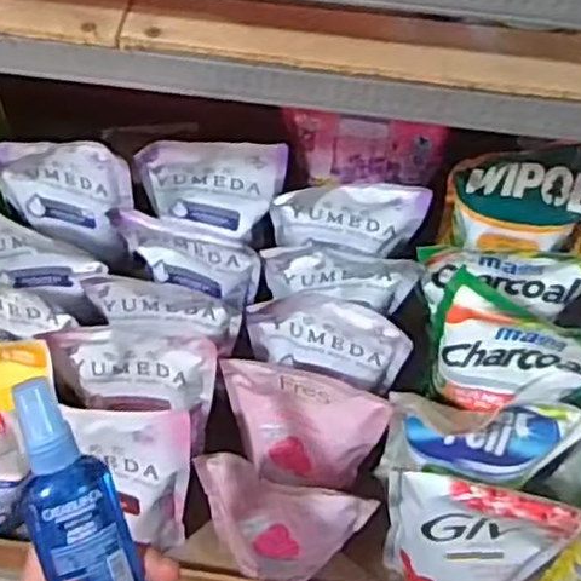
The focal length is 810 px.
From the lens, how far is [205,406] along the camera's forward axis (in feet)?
2.22

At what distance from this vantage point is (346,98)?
438 mm

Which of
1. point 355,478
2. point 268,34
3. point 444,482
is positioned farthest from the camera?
point 355,478

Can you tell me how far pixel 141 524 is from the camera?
0.64 meters

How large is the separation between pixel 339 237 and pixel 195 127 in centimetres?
28.0

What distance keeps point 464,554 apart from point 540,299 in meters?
0.22

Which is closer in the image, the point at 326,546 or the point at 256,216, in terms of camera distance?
the point at 326,546

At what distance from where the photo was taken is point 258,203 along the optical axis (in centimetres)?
74.4

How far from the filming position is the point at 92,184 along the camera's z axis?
0.73 m

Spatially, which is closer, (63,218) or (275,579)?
(275,579)

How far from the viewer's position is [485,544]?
62.0 cm

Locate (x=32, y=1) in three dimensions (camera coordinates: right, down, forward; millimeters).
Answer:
(-139, -155, 429)

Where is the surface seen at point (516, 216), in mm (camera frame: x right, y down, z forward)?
(203, -67, 733)

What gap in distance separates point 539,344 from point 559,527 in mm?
143

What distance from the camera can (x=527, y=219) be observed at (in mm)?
732

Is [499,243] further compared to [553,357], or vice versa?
[499,243]

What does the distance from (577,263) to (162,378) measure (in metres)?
0.34

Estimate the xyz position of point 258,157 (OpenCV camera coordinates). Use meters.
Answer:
(-0.028, -0.115, 0.702)

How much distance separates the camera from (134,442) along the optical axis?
582 mm

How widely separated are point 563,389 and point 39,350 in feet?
1.37

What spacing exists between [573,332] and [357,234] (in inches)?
8.06

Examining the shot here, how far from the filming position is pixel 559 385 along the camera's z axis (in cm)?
66.9

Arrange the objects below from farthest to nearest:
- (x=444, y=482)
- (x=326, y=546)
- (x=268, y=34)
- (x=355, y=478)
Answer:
(x=355, y=478) → (x=326, y=546) → (x=444, y=482) → (x=268, y=34)
